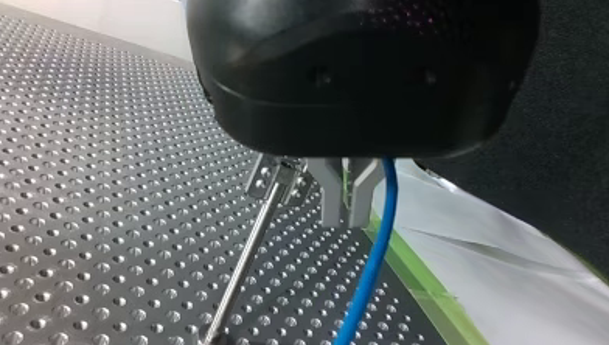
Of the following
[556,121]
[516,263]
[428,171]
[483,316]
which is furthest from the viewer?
[428,171]

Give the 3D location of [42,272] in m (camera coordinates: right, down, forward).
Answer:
(-0.152, 0.058, 0.276)

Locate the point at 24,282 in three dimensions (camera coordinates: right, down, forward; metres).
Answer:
(-0.157, 0.061, 0.265)

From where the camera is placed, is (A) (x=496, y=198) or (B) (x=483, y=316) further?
(A) (x=496, y=198)

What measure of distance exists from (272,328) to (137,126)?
294 millimetres

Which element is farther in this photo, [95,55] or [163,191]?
[95,55]

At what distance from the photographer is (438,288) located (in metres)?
0.442

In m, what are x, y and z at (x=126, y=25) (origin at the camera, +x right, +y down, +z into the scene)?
(-0.441, -0.364, 1.199)

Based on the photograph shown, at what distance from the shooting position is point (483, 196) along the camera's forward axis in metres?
0.850

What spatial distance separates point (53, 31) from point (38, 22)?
0.035m

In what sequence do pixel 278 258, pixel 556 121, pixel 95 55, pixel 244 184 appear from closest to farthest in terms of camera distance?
pixel 278 258
pixel 244 184
pixel 95 55
pixel 556 121

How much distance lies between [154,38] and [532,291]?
1066mm

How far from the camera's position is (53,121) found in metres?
0.442

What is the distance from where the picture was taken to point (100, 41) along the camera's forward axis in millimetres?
725

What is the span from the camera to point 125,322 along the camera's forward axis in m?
0.264

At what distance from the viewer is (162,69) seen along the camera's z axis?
722 millimetres

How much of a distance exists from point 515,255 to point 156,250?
1.558 ft

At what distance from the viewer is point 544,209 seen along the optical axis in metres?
0.775

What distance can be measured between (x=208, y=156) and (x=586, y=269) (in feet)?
1.850

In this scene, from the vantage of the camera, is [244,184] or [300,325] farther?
[244,184]

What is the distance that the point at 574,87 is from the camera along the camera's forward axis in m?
0.757

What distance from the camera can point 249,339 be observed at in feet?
0.947

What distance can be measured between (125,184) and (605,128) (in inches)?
27.37
